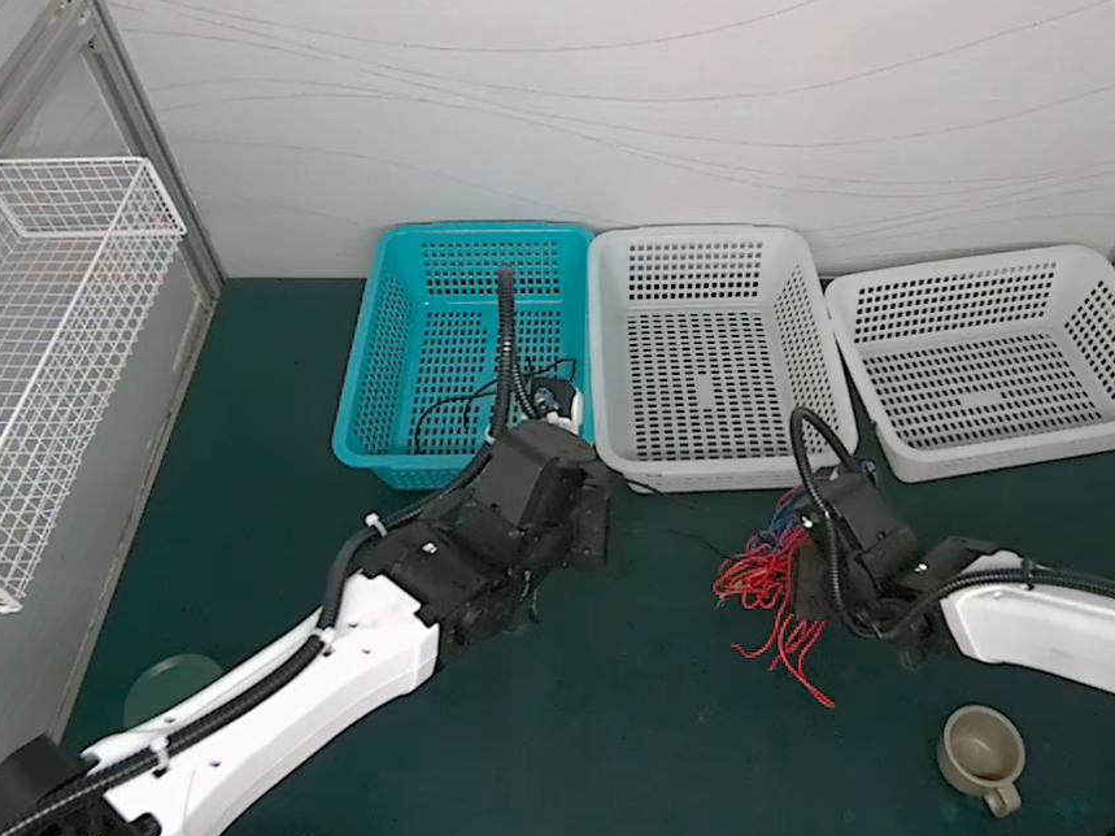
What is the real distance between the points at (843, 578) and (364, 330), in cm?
59.4
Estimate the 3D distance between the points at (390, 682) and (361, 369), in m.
0.550
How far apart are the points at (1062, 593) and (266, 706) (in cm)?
46.4
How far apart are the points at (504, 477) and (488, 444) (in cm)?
2.5
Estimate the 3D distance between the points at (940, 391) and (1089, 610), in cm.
49.7
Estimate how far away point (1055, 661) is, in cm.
58.9
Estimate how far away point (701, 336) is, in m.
0.843
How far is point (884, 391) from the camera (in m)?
1.045
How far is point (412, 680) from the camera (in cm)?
55.2
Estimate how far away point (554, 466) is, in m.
0.614
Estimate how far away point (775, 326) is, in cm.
118.2
